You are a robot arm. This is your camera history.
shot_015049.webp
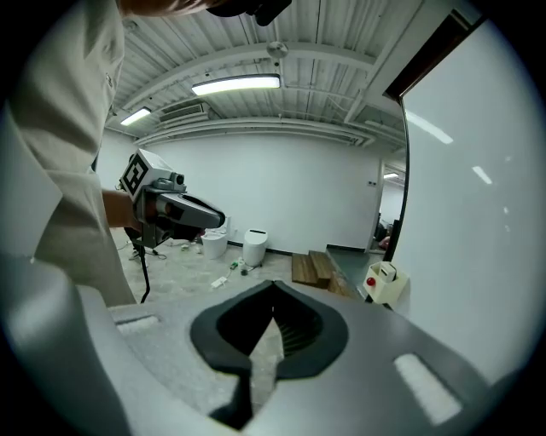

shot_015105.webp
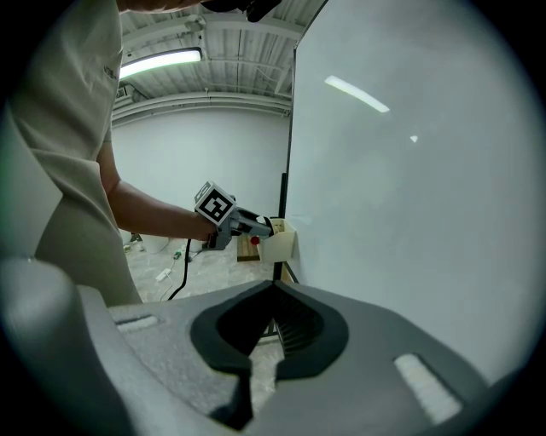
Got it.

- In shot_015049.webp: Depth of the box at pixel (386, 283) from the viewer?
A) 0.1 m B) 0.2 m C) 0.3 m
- C) 0.3 m
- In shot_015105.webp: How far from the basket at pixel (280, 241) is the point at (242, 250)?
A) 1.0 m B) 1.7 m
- B) 1.7 m
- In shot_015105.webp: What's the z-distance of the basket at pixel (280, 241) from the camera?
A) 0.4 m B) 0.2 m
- A) 0.4 m
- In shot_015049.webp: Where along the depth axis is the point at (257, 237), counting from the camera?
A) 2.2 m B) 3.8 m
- A) 2.2 m
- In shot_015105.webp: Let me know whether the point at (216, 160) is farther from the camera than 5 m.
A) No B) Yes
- A) No
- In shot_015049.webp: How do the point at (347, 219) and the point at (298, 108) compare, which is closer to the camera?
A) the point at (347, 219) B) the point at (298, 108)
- B) the point at (298, 108)
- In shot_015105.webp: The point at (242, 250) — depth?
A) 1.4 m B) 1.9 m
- B) 1.9 m
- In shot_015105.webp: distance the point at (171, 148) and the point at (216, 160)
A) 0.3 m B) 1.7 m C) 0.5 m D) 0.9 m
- D) 0.9 m
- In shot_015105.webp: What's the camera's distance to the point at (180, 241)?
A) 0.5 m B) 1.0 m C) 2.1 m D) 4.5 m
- C) 2.1 m
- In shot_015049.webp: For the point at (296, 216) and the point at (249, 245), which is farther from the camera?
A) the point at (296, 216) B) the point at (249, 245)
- A) the point at (296, 216)
